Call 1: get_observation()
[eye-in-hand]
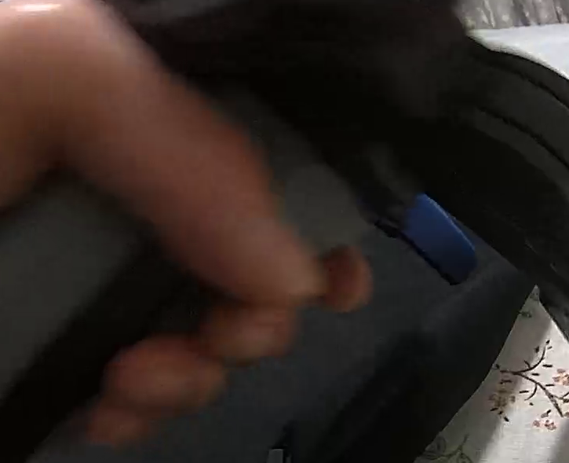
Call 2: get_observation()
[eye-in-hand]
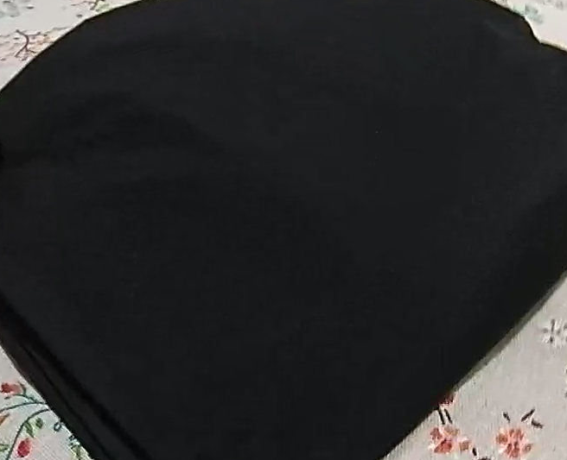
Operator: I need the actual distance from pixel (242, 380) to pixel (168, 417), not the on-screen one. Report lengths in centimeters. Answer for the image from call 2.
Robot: 2.4 cm
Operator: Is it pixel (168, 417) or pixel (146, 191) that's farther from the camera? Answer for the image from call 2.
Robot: Pixel (146, 191)
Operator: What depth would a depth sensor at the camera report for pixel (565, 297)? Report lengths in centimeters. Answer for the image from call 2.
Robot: 21.1 cm
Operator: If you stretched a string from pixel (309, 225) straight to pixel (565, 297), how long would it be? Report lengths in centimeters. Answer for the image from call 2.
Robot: 9.4 cm
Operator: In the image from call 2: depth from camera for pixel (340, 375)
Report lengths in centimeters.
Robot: 17.5 cm
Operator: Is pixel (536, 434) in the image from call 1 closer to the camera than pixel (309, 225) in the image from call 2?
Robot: Yes
